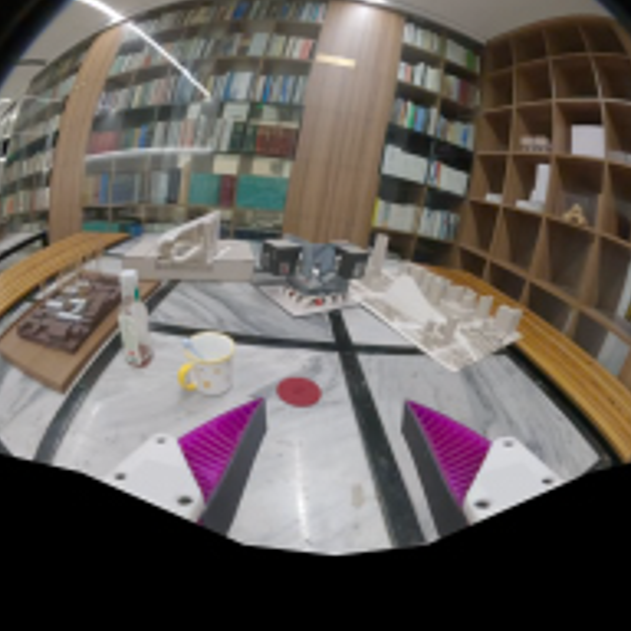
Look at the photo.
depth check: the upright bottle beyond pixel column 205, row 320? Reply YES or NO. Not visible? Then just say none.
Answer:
NO
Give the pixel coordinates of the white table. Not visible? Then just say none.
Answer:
column 363, row 488
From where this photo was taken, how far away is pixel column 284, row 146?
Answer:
2.107 m
